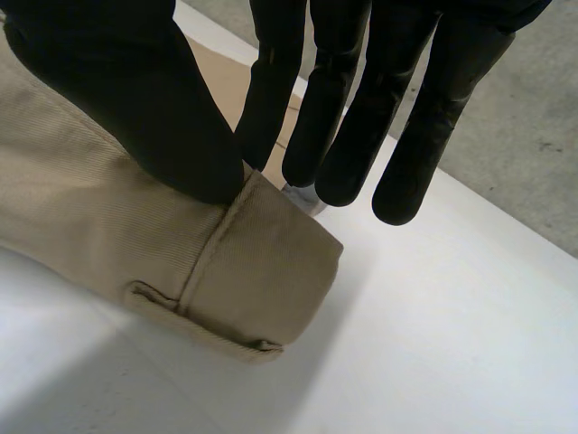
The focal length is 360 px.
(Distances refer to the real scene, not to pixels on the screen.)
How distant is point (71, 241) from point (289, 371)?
0.098 m

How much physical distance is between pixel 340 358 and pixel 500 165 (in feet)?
1.609

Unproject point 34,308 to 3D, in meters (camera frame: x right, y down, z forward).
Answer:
(-0.087, 0.033, 0.122)

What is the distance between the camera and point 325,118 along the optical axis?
0.139 metres

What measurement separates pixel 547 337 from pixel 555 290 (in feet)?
0.379

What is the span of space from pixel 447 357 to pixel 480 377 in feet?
0.075

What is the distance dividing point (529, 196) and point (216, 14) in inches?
24.25

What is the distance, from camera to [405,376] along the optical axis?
176 mm

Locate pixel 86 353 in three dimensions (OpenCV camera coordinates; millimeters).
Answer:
(-67, 46, 118)

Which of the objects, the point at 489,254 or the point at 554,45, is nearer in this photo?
the point at 489,254

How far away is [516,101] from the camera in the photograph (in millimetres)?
497

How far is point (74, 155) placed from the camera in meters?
0.120

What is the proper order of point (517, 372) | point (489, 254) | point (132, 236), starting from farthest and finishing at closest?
point (489, 254)
point (517, 372)
point (132, 236)

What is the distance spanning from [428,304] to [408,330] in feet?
0.123

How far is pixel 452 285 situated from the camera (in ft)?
0.872

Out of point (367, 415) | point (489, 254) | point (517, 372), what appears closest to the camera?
point (367, 415)

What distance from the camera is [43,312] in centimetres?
12.2

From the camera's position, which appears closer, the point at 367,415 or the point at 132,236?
the point at 132,236

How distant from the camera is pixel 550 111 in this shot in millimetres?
483

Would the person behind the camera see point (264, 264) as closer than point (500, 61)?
Yes

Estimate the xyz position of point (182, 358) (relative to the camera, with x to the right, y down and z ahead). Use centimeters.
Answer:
(-3.8, 5.4, 13.2)

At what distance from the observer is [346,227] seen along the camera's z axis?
0.863 ft

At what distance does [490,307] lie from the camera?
26.7 centimetres
